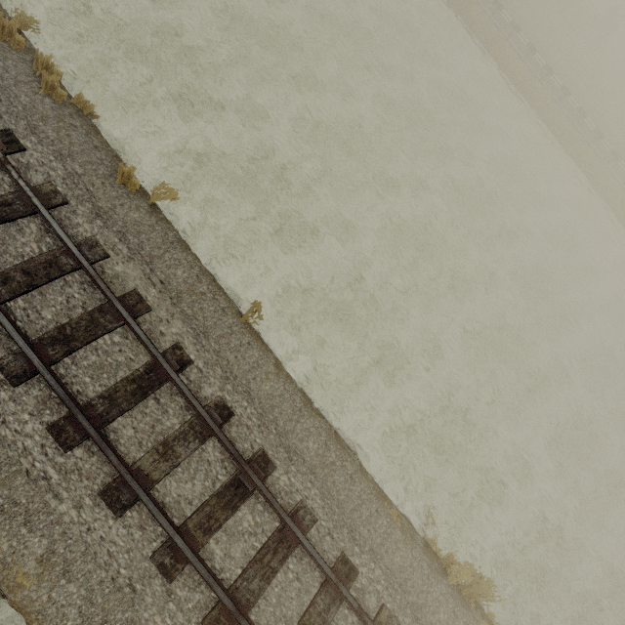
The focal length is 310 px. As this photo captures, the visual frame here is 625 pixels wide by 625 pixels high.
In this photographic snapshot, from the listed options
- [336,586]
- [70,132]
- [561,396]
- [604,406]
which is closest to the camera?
[336,586]

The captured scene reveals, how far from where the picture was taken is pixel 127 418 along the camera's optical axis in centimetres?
580

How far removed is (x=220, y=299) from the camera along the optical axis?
24.6 ft

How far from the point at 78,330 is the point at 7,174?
356 centimetres

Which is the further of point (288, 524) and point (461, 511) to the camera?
point (461, 511)

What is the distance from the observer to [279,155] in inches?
443

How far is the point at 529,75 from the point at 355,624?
30.8 meters

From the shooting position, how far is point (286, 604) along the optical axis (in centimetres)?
592

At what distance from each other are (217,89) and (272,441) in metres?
11.7

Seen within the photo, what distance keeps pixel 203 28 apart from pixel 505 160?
16.8 m

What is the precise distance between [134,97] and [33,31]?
2.34 meters

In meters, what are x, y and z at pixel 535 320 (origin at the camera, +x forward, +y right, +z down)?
(14.28, 10.20, 0.38)

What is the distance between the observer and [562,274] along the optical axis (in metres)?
16.6

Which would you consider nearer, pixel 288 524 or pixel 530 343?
pixel 288 524

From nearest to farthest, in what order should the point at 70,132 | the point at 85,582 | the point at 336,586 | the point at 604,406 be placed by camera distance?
the point at 85,582 < the point at 336,586 < the point at 70,132 < the point at 604,406

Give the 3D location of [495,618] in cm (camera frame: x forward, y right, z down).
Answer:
(858, 503, 840)

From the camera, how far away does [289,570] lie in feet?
20.1

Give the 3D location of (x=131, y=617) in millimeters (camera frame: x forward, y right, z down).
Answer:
(5094, -2953, 4974)

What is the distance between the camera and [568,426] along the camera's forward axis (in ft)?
41.8

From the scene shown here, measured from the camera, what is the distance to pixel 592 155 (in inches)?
861

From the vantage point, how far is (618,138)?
27266 mm

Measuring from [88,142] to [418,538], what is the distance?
12.7 metres
